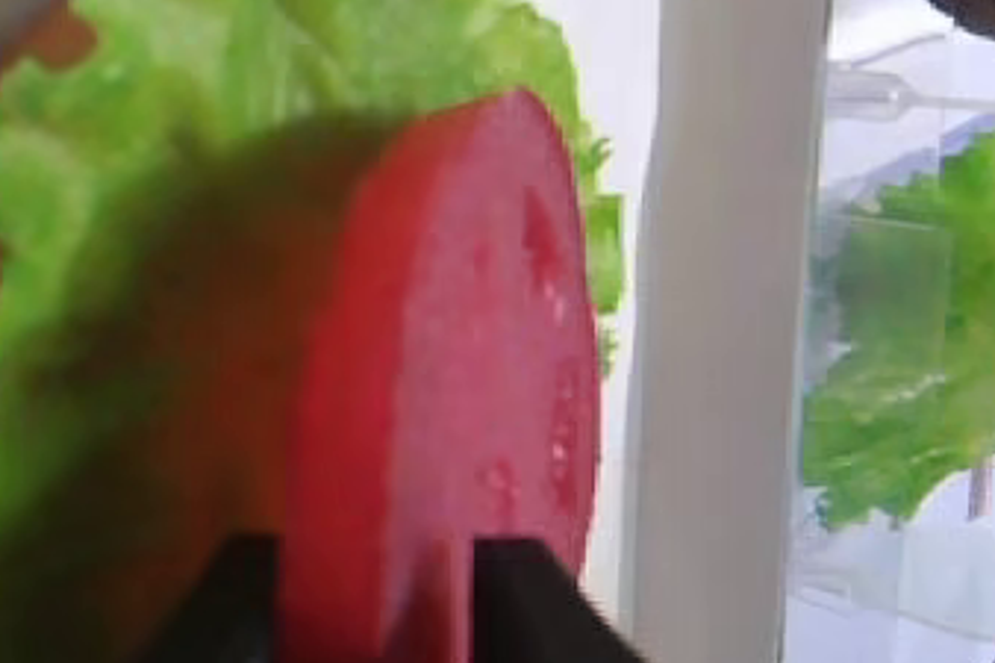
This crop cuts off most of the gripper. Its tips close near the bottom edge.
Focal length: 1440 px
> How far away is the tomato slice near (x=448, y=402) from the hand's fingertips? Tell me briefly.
Looks like 2.1 centimeters.
